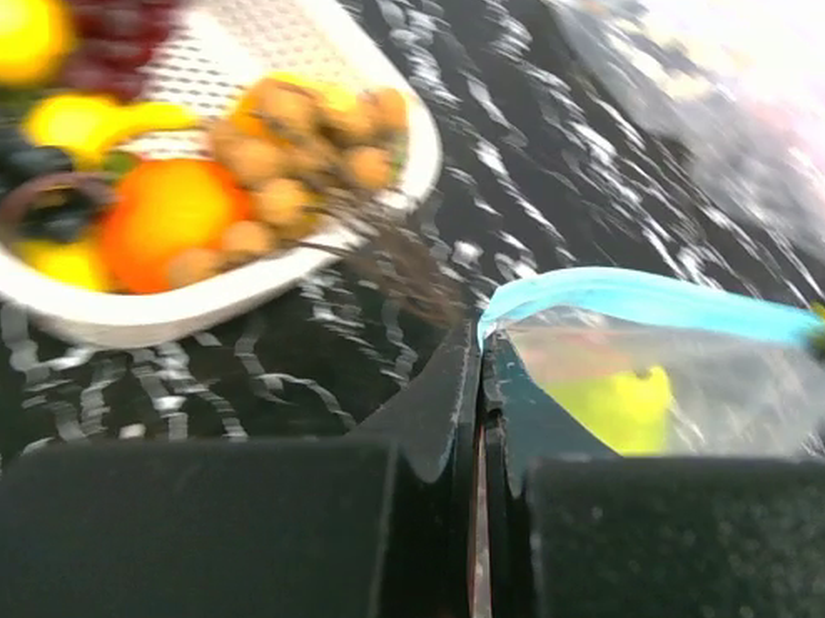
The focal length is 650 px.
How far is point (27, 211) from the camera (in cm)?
27.3
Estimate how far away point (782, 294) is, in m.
0.597
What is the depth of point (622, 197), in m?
0.574
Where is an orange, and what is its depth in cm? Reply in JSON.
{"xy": [176, 206], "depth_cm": 29.8}
